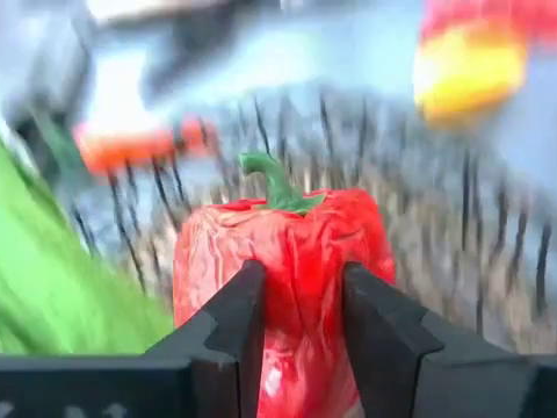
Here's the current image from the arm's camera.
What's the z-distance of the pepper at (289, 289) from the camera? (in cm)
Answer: 10.4
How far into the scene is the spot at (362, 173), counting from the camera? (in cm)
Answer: 34.9
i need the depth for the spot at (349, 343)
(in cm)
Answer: 9.2
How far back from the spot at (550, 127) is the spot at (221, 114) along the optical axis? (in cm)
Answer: 8.5
